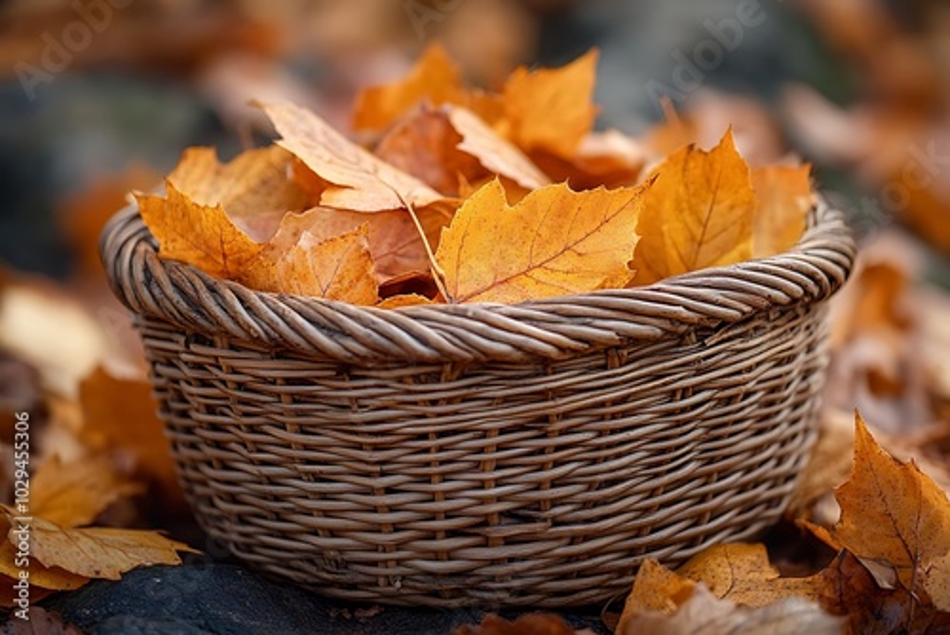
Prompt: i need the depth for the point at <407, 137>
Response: Maybe 87 centimeters.

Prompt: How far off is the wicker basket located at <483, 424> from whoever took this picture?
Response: The camera is 75 centimeters from the wicker basket located at <483, 424>.

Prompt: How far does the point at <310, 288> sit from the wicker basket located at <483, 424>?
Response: Just about 10 centimeters.

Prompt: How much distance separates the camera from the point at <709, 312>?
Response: Maybe 75 centimeters.

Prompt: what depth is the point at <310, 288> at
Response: It's roughly 77 centimeters from the lens.

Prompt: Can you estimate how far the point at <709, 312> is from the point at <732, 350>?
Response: 3 centimeters or so.

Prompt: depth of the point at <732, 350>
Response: About 77 centimeters.

